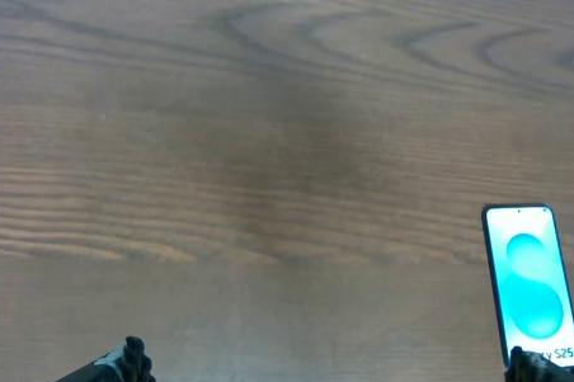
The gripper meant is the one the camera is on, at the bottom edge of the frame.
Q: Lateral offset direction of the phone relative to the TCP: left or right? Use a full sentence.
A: From the hand's current position, the phone is to the right.
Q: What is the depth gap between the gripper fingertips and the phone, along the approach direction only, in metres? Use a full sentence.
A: Along where the gripper points, the separation between its tips and the phone is 0.272 metres.
